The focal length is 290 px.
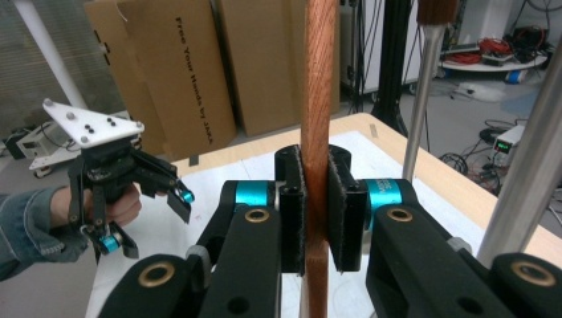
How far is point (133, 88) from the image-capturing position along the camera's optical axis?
62.76 inches

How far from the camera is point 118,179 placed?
0.33 m

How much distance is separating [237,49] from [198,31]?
0.24 m

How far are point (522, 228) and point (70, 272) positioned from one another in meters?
1.50

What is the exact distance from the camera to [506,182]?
147 millimetres

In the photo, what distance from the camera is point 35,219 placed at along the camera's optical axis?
358mm

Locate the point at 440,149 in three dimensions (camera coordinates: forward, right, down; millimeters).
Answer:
(1659, 921, -52)

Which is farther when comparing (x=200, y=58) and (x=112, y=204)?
(x=200, y=58)

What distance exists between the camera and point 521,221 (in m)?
0.15

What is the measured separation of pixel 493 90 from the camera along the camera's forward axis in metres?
2.18

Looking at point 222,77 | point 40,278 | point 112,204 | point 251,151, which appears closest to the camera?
point 112,204

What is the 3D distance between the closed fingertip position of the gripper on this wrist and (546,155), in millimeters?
110

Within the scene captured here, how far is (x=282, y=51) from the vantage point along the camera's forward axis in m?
1.78

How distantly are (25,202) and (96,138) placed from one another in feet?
0.58

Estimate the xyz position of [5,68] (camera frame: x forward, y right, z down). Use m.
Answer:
(2.184, -2.099, -0.684)

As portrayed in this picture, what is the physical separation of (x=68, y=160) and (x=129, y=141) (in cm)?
207.9

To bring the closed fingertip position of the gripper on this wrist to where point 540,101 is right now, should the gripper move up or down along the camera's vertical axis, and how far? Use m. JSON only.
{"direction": "up", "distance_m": 0.031}

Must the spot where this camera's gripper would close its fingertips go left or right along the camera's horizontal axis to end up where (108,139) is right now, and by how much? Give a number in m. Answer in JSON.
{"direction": "left", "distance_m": 0.180}

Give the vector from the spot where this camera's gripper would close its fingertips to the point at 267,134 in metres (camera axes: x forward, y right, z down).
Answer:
(1.871, -0.108, -0.168)

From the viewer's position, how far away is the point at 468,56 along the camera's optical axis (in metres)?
2.38

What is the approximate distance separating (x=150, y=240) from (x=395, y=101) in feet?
4.22

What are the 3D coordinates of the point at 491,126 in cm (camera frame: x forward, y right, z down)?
(179.0, 131.2, -19.7)

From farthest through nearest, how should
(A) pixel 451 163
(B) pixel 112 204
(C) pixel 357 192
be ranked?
1. (A) pixel 451 163
2. (B) pixel 112 204
3. (C) pixel 357 192

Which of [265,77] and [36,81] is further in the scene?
[36,81]

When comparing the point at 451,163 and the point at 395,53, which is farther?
the point at 451,163

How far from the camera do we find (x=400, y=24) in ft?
4.02

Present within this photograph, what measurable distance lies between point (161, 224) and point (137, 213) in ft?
0.27
